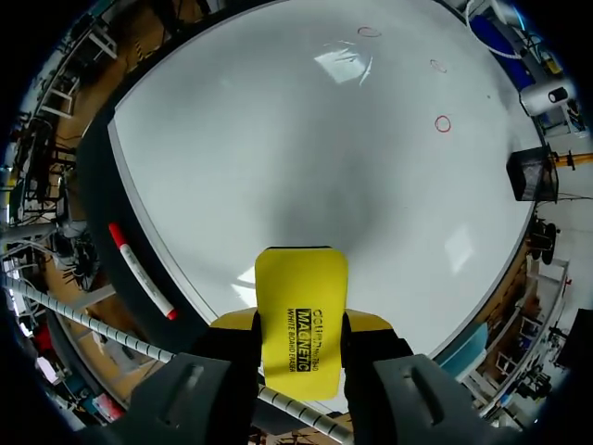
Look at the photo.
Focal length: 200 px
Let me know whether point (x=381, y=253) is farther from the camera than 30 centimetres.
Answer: no
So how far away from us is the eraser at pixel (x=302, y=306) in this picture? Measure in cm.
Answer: I'd say 8.9 centimetres.
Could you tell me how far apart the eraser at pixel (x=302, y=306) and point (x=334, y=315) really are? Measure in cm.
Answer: 1.7 centimetres or so.
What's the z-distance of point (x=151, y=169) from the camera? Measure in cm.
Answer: Roughly 16.2 centimetres.
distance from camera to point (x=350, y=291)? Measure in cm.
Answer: 17.6 centimetres or so.
